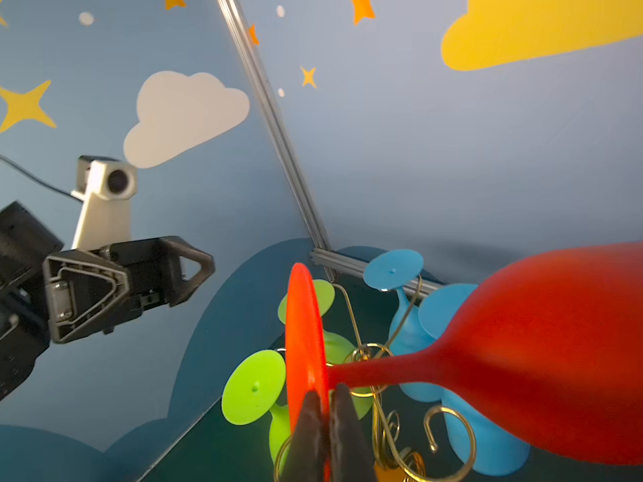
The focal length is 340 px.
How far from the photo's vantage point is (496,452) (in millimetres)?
354

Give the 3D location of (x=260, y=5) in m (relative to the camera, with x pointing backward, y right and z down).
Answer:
(-0.691, -0.132, -0.476)

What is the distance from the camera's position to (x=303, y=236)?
1012 millimetres

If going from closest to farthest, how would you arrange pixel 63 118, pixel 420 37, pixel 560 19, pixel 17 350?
pixel 17 350
pixel 560 19
pixel 420 37
pixel 63 118

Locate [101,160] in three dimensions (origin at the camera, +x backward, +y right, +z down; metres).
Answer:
(-0.294, -0.195, -0.068)

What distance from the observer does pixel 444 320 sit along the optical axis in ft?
1.069

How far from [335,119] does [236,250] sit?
0.402 m

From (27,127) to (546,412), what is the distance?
793 mm

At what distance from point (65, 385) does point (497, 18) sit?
37.36 inches

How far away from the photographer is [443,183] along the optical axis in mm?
619

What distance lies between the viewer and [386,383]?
0.119 metres

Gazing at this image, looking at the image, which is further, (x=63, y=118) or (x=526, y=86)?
(x=63, y=118)

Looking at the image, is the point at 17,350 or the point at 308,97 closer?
the point at 17,350

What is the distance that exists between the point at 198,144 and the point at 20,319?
1.763 feet

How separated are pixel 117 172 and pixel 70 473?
0.733 metres

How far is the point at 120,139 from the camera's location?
0.675m

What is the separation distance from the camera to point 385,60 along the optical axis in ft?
1.826

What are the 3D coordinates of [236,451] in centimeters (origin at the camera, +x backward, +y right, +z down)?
(-70.9, -17.1, 38.9)

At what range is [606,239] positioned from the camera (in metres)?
0.484

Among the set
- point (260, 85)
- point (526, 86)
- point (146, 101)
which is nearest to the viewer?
point (526, 86)

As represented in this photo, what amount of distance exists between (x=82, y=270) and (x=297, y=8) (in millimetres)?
590

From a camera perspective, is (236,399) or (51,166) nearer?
(236,399)

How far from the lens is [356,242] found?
923mm
